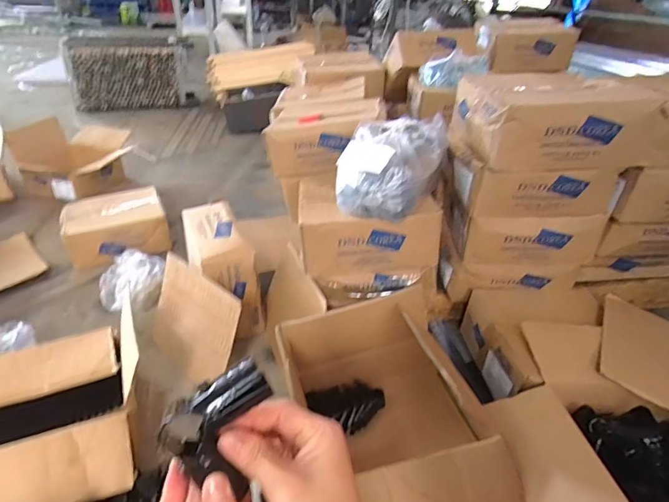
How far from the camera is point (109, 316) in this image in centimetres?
124.6

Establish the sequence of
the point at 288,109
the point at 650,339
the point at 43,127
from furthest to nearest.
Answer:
the point at 43,127
the point at 288,109
the point at 650,339

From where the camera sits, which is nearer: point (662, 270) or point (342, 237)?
point (342, 237)

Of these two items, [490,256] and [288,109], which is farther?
[288,109]

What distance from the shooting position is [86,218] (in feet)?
4.838

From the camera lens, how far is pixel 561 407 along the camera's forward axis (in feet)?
2.403

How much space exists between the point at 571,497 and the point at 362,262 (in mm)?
577

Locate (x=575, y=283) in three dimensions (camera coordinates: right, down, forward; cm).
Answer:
(66.0, 9.0, 114.4)

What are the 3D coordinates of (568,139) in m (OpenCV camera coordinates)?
(0.479, -0.228, 0.852)

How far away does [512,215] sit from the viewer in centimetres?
95.8

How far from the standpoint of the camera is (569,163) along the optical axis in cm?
87.9

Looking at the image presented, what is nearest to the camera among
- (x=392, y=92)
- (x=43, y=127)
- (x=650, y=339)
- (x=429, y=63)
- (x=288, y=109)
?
(x=650, y=339)

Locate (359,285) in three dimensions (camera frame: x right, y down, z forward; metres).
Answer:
(0.060, 0.083, 1.018)

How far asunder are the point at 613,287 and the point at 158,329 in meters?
1.260

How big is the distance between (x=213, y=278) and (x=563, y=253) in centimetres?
86.2

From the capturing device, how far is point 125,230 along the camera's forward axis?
1.453 m

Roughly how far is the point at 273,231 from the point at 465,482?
86.9 cm

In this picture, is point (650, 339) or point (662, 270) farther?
point (662, 270)

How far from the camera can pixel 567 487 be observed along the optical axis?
0.646 m

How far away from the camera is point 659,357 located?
2.890 feet

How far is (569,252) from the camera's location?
1.030 m

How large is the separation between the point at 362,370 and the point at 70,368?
64.3 cm

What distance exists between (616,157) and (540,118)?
0.268 m
